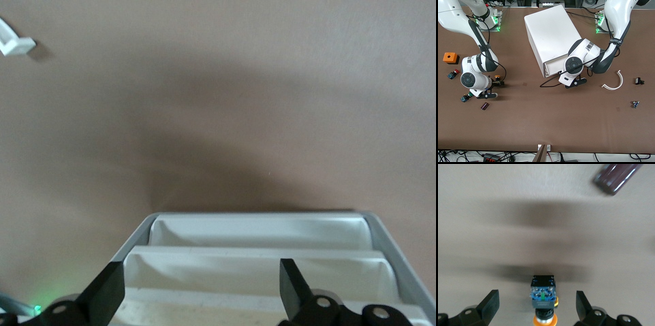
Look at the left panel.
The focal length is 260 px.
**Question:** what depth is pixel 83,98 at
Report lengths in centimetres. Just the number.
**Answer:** 31.3

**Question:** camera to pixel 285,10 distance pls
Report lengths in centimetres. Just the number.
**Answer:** 24.3

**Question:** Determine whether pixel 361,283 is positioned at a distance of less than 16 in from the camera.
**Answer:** yes

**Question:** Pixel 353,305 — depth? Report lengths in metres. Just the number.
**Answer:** 0.180

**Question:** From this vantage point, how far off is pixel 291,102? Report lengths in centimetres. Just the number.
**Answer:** 27.3

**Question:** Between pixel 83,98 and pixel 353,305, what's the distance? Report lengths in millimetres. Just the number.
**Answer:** 338

